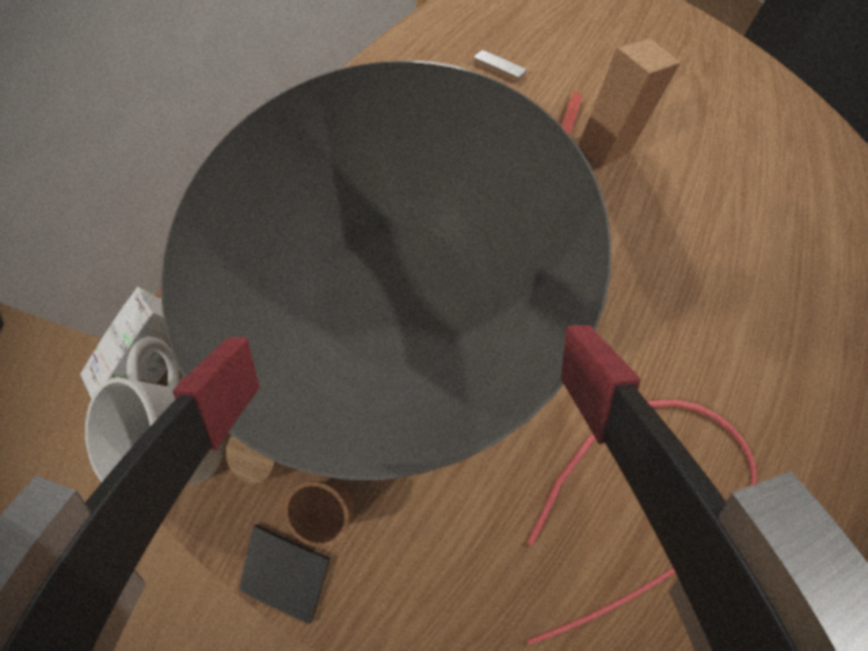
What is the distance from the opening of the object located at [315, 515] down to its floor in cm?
3.1 cm
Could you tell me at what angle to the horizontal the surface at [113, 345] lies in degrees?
0°
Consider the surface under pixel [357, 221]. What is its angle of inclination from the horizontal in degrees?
44°
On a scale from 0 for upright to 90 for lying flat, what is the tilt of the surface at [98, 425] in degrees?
0°
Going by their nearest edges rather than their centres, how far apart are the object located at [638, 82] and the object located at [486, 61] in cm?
10.1 cm
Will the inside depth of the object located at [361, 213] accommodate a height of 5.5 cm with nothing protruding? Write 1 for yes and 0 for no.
1
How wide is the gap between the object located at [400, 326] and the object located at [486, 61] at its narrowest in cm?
17.1 cm
